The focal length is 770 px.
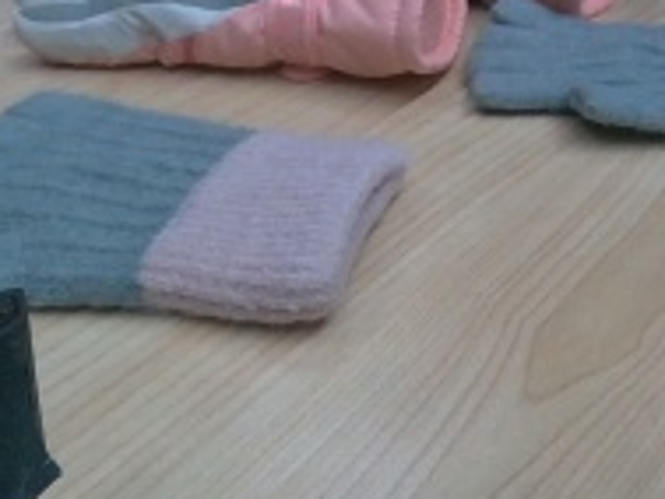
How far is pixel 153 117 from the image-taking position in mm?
274

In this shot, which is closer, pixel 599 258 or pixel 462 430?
pixel 462 430

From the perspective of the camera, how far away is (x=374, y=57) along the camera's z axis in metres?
0.293

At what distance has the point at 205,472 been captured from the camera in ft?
0.515

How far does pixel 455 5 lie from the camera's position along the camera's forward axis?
323 mm

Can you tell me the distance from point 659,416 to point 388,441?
0.197 feet

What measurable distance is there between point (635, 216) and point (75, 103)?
20.0 cm

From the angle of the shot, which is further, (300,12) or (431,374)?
(300,12)

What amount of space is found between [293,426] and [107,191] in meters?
0.105

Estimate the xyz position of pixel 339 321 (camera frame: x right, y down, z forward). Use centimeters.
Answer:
(0.2, 1.9, 19.5)

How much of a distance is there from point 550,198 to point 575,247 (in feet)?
0.087

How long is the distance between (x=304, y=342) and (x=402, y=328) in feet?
0.082

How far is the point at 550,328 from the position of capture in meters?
0.190

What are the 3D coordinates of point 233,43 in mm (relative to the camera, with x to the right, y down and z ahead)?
(-39, -82, 310)

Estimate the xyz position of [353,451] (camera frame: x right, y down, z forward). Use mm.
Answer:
(4, 43, 160)

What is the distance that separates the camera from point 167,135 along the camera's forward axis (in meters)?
0.262

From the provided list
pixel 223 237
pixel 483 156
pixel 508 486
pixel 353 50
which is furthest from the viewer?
pixel 353 50

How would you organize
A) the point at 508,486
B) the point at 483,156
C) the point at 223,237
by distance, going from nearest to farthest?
1. the point at 508,486
2. the point at 223,237
3. the point at 483,156

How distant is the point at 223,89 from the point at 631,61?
16.0 centimetres

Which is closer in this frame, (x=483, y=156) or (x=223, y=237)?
(x=223, y=237)

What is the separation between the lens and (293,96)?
1.009 ft

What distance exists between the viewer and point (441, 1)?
12.03 inches

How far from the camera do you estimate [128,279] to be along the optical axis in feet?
0.659
